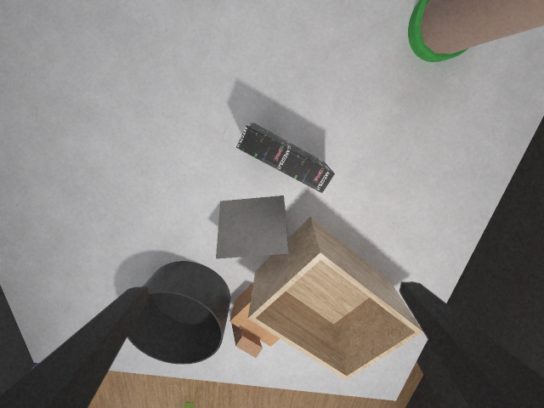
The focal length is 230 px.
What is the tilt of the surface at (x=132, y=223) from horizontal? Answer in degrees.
approx. 0 degrees
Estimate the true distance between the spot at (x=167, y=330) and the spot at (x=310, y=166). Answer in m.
approx. 0.474 m
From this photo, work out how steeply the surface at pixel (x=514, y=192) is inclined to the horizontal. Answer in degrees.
approx. 90 degrees
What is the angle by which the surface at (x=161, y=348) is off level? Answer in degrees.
approx. 88 degrees
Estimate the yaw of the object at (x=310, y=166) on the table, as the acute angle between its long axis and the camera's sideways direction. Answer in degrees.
approx. 28 degrees
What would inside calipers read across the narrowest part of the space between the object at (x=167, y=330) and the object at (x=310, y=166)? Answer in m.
approx. 0.260 m
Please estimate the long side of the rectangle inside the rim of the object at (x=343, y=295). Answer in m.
approx. 0.208 m
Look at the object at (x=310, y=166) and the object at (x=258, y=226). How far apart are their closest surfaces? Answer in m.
approx. 0.052 m
